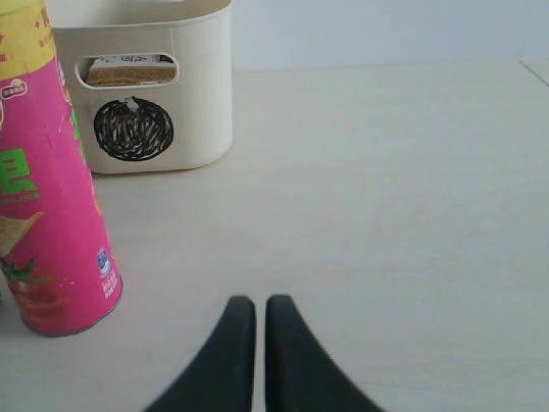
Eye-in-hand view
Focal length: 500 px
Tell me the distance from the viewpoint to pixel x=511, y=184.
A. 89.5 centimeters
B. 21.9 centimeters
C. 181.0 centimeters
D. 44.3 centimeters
D.
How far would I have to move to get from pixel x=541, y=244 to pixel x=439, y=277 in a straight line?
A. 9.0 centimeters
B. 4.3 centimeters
A.
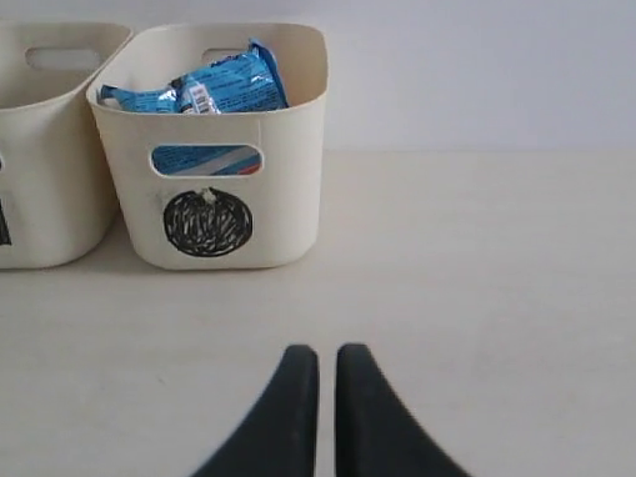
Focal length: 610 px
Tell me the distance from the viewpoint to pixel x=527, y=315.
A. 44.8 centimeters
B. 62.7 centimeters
A.
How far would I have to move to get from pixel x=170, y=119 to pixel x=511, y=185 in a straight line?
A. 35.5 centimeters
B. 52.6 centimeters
A.
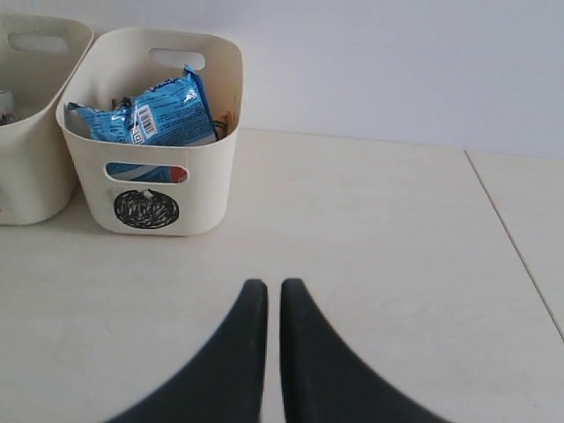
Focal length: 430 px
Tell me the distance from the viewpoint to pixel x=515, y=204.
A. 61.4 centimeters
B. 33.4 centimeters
A.
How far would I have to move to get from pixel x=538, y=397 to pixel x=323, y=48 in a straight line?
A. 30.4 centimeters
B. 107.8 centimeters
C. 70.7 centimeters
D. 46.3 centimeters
D.
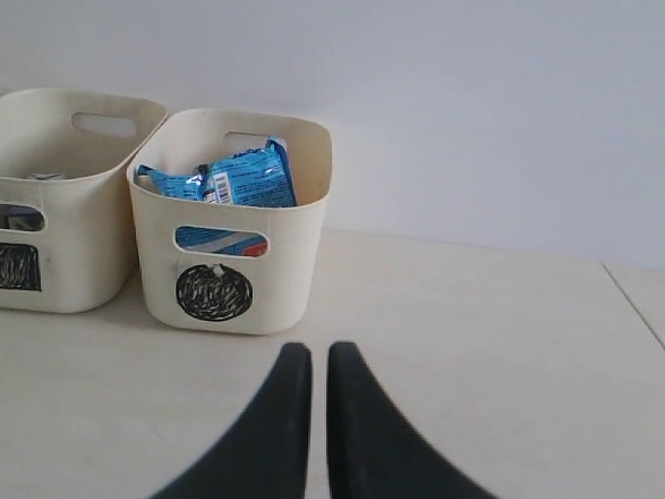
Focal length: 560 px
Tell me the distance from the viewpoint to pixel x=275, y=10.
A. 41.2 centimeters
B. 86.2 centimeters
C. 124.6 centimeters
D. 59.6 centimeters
D.
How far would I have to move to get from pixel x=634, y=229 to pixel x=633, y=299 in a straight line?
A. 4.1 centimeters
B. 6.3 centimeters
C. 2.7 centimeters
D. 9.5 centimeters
D.
